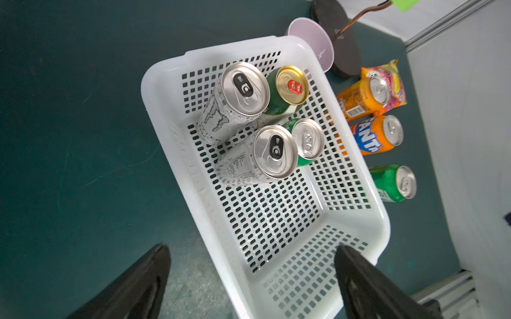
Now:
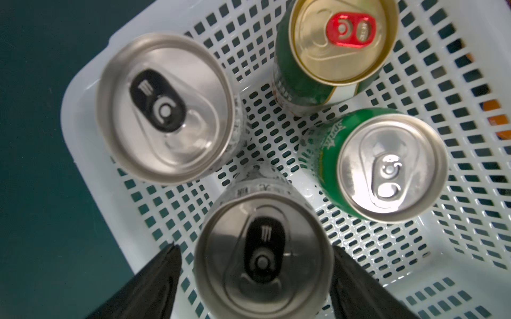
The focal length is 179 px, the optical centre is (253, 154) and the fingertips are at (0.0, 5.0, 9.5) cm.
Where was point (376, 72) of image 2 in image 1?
[302, 104]
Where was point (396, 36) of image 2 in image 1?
[307, 93]
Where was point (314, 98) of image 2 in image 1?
[280, 110]
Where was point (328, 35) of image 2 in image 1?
[288, 86]
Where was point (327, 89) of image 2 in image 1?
[287, 105]
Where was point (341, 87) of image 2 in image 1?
[292, 105]
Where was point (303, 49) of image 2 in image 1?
[280, 88]
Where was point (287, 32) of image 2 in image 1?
[274, 79]
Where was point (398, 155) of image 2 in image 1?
[309, 134]
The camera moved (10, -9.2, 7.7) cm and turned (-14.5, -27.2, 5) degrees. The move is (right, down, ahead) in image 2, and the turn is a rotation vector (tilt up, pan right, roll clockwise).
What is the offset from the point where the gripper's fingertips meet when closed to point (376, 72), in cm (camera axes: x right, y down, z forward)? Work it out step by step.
Same point in image 1: (302, 104)
Lens distortion: small
Without the rotation = (302, 104) rotated by (14.5, 27.2, -5) degrees = (425, 11)
Parallax in y = 11 - 72 = -61 px
Pixels from centre = 11 - 154 = -143 px
Depth = (focal length * move down - pixels from centre * move ahead) / parallax = (179 * (-9.2) - (-143) * 7.7) / (-61) = (-1646.8 - (-1101.1)) / (-61) = -545.7 / (-61) = 8.9 cm
Right of the camera ≈ 6.2 cm
Down from the camera ≈ -3.8 cm
From the fingertips = (right, down, depth) - fingertips = (6.2, -3.8, 8.9) - (0.0, 5.0, 9.5) = (6.2, -8.8, -0.6) cm
Between the fingers? no
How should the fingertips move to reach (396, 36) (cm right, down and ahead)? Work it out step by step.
Same point in image 1: (307, 93)
Lens distortion: small, but non-square pixels can throw off triangulation
Depth ≈ 9.0 cm
Right of the camera ≈ 7.2 cm
Down from the camera ≈ -5.6 cm
From the fingertips = (right, down, depth) - fingertips = (7.2, -5.6, 9.0) - (0.0, 5.0, 9.5) = (7.2, -10.6, -0.5) cm
Between the fingers? no
